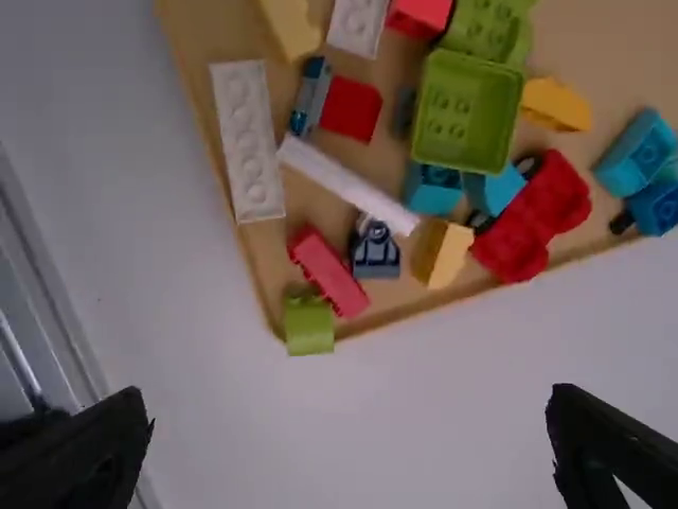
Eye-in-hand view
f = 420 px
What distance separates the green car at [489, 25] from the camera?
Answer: 25.4 cm or so.
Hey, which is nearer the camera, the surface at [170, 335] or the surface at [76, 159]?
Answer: The surface at [76, 159] is closest.
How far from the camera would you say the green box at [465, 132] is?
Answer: The depth is 26.1 cm.
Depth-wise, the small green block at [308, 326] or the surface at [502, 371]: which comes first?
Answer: The small green block at [308, 326] is closer.
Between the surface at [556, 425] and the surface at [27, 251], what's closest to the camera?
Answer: I'd say the surface at [556, 425].
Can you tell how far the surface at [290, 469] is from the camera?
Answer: I'd say 34.0 cm.
